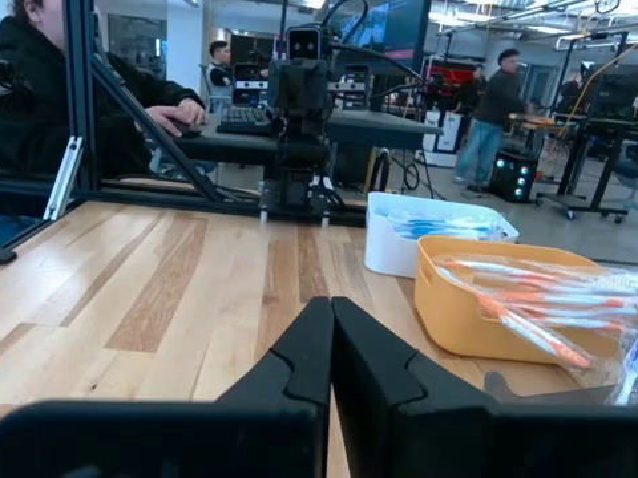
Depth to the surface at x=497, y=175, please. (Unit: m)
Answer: Somewhere near 4.29 m.
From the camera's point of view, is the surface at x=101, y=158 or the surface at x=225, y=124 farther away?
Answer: The more distant is the surface at x=225, y=124.
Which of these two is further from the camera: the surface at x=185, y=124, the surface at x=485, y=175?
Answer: The surface at x=485, y=175, it's more distant.
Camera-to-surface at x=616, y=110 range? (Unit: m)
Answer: Looks like 3.81 m.
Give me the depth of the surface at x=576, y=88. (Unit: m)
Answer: Roughly 3.96 m.
